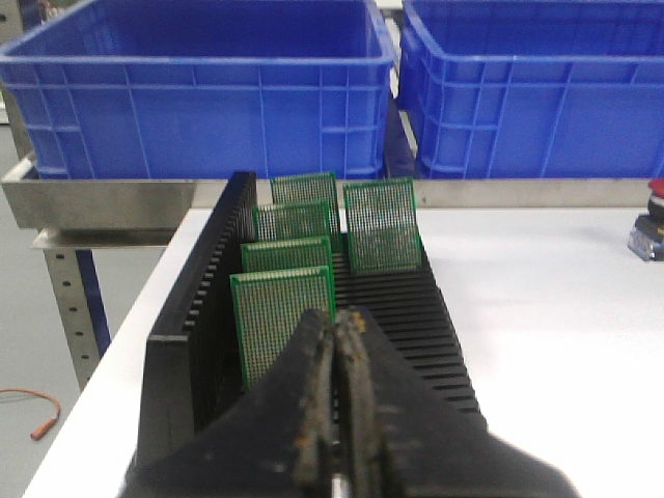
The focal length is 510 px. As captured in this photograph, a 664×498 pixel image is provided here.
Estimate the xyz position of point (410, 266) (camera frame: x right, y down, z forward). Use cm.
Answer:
(6.5, 3.4, 42.6)

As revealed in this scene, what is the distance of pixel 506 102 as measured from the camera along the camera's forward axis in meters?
0.558

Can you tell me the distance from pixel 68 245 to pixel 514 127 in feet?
1.829

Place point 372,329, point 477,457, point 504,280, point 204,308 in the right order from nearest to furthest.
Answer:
point 477,457
point 372,329
point 204,308
point 504,280

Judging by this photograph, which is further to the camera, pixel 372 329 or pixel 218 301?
pixel 218 301

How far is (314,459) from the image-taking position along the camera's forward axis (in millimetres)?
71

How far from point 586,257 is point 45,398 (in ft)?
4.464

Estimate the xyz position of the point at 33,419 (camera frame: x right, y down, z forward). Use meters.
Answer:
(-0.741, 0.480, 1.271)

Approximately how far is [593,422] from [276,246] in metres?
0.231

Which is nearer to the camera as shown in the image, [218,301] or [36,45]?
[218,301]

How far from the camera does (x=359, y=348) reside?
0.100 m

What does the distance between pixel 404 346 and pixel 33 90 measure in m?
0.470

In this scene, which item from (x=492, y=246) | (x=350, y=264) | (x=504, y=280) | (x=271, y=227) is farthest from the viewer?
(x=492, y=246)

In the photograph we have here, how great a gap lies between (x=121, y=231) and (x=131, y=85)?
195 millimetres

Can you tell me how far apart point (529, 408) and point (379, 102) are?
13.74 inches

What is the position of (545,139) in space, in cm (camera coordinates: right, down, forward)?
(24.3, -9.9, 58.7)

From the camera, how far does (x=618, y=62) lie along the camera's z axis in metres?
0.534

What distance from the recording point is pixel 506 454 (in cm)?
6.3

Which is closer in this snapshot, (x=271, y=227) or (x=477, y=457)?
(x=477, y=457)

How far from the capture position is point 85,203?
61.0cm

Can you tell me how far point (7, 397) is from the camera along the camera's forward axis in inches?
52.48

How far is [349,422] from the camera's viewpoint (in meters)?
0.098

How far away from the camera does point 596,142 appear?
1.935ft
